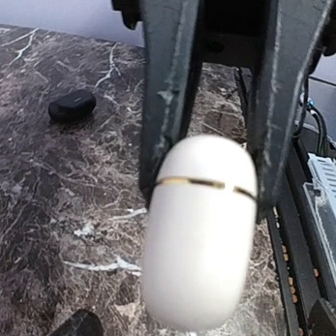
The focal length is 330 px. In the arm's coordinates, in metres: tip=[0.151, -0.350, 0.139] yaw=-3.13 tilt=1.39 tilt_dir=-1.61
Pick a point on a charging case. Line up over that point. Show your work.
Charging case: at (196, 250)
Going straight down, the gripper lands at: (207, 325)
Gap right in the image ≈ -0.015 m
Gap up in the image ≈ -0.009 m, after correcting for the viewing angle (in raw pixels, the point is above the landing spot)
Image right, in the arm's axes = (cos(yaw), sin(yaw)) = (cos(-3.13), sin(-3.13)) = (-1.000, -0.012)
Image up, in the arm's axes = (-sin(yaw), cos(yaw)) = (0.012, -1.000)
Move = gap right × image right + gap up × image up = -0.015 × (-1.000, -0.012) + (-0.009) × (0.012, -1.000) = (0.015, 0.009) m
Goal = tip + move = (0.151, -0.350) + (0.015, 0.009) = (0.166, -0.341) m
Length of the move = √(0.015² + 0.009²) = 0.017 m
Lined up to begin with (within 0.02 m)? 0.017 < 0.02, so yes
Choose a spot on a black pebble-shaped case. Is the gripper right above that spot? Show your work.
Black pebble-shaped case: at (72, 105)
Going straight down, the gripper lands at: (207, 325)
Gap right in the image ≈ -0.130 m
Gap up in the image ≈ 0.286 m
Image right, in the arm's axes = (cos(yaw), sin(yaw)) = (cos(-3.13), sin(-3.13)) = (-1.000, -0.012)
Image up, in the arm's axes = (-sin(yaw), cos(yaw)) = (0.012, -1.000)
Move = gap right × image right + gap up × image up = -0.130 × (-1.000, -0.012) + 0.286 × (0.012, -1.000) = (0.133, -0.284) m
Goal = tip + move = (0.151, -0.350) + (0.133, -0.284) = (0.284, -0.634) m
Length of the move = √(0.133² + (-0.284)²) = 0.314 m
Lined up (within 0.02 m)? 0.314 ≥ 0.02, so no
